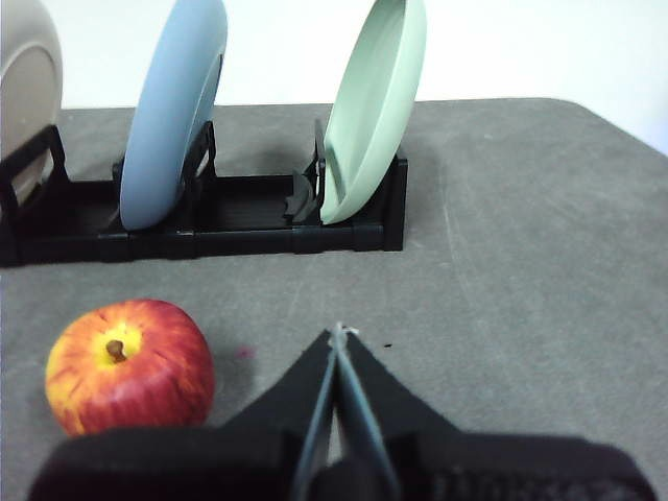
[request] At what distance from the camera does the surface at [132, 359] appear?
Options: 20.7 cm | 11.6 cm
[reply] 20.7 cm
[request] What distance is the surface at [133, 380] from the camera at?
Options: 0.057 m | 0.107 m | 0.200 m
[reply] 0.200 m
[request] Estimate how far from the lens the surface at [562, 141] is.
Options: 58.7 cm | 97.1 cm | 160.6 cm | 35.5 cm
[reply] 58.7 cm
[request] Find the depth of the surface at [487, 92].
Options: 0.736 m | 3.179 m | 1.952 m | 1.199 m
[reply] 0.736 m
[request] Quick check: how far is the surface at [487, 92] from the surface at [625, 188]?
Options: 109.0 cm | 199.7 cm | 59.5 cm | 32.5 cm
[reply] 32.5 cm
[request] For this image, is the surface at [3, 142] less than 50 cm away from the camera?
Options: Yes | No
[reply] Yes
